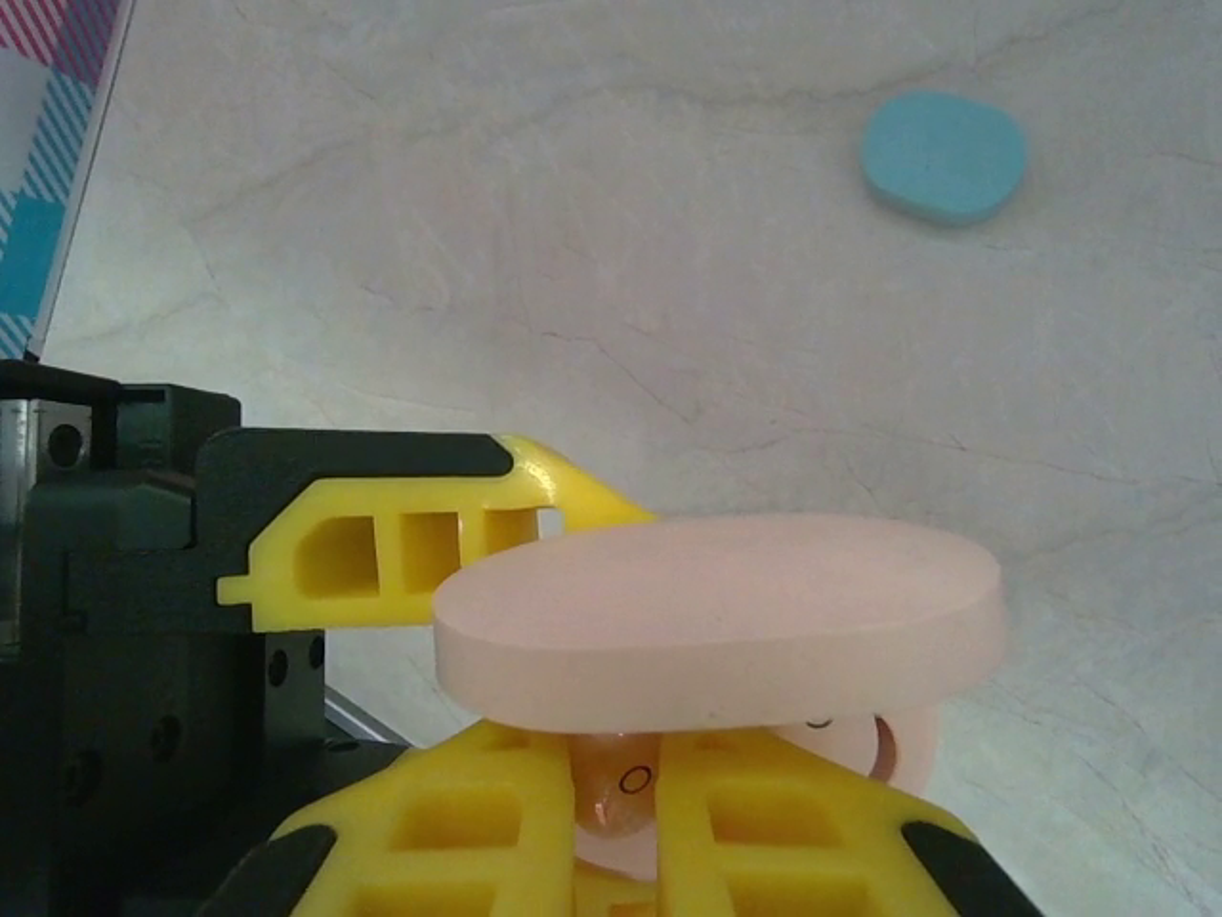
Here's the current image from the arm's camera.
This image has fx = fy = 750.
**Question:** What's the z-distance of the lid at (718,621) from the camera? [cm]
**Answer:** 6.5

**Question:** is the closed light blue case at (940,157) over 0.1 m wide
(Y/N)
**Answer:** N.

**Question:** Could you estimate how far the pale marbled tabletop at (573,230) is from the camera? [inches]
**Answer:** 14.1

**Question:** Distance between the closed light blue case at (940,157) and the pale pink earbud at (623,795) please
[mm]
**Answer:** 276

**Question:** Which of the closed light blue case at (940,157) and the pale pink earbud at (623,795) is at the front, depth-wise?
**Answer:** pale pink earbud

